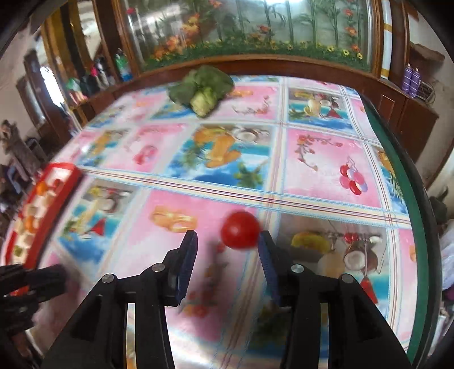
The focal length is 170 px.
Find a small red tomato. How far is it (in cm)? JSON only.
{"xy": [240, 230], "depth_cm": 13.1}
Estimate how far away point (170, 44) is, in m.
0.883
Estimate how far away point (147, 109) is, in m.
0.382
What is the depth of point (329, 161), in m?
0.189
